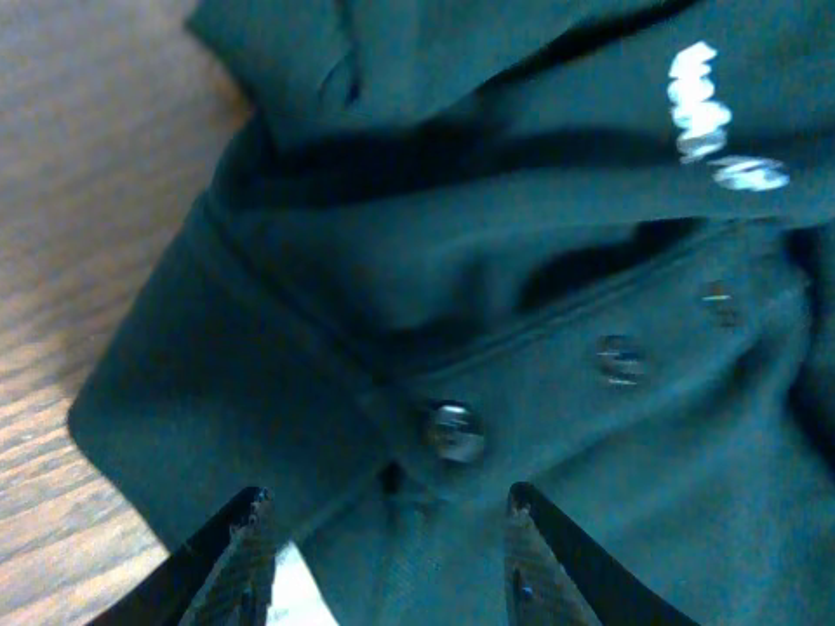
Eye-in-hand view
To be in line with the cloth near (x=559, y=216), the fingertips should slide 4.5 cm right.
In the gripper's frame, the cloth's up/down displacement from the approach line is 3.3 cm up.
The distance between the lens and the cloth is 13.6 cm.
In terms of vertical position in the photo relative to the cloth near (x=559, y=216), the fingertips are further down.
